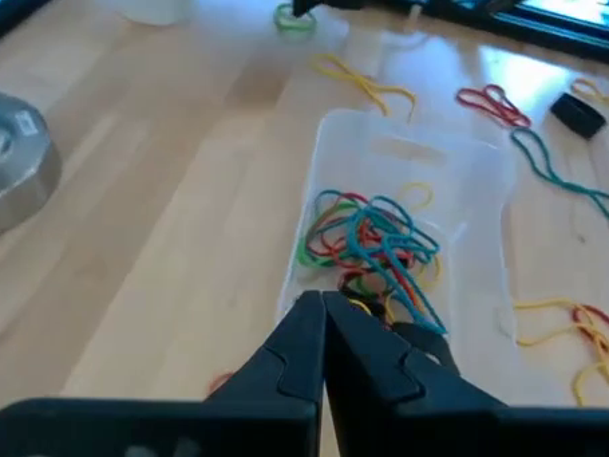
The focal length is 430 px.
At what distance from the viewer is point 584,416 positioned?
1.41 inches

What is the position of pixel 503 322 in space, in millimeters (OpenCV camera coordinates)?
(146, 69, 330)

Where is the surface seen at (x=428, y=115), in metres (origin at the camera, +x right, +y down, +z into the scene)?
(0.131, -0.120, 0.476)

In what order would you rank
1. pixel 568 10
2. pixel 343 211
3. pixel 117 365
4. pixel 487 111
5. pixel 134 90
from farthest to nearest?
1. pixel 568 10
2. pixel 487 111
3. pixel 134 90
4. pixel 343 211
5. pixel 117 365

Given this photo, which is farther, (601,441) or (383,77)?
(383,77)

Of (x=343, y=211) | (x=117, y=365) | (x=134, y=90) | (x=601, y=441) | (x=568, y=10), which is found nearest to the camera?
(x=601, y=441)

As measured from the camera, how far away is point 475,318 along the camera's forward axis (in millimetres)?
327

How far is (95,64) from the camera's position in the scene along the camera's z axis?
0.419 metres

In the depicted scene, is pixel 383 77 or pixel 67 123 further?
pixel 383 77

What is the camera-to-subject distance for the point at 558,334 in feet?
1.096

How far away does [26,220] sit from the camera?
296 millimetres

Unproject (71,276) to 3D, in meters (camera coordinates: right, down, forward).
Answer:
(-0.157, 0.032, 0.278)

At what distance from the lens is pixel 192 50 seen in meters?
0.466

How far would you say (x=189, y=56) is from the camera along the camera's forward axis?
0.458m

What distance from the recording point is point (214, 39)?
1.597ft

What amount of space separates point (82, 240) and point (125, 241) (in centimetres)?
3.0

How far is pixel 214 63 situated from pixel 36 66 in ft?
0.574

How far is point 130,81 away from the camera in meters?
0.414

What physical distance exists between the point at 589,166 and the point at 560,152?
0.103 ft

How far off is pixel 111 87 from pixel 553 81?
20.90 inches

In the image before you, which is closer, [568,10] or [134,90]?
[134,90]

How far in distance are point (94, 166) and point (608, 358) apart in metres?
0.417

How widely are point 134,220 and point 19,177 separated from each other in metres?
0.082
